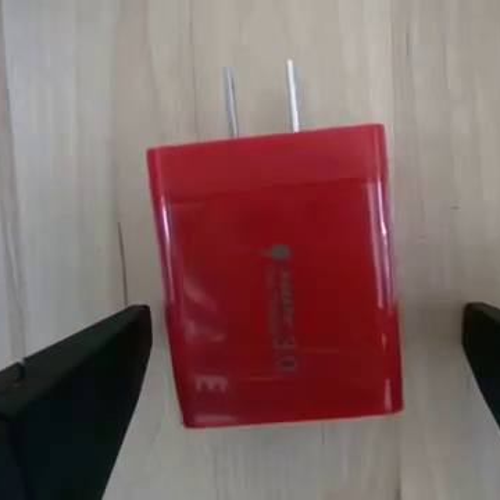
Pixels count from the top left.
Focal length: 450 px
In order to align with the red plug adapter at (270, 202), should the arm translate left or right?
left
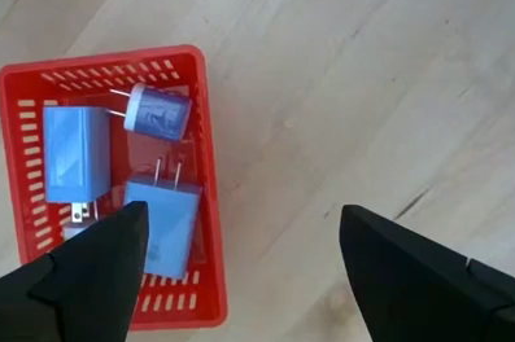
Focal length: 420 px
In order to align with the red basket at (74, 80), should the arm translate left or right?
left
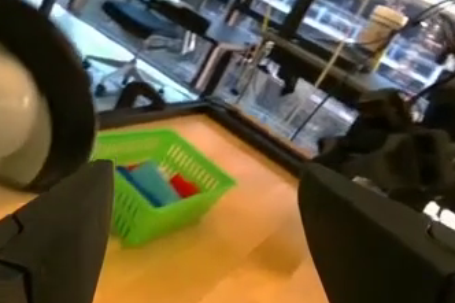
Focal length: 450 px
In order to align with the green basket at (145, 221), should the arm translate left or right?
left
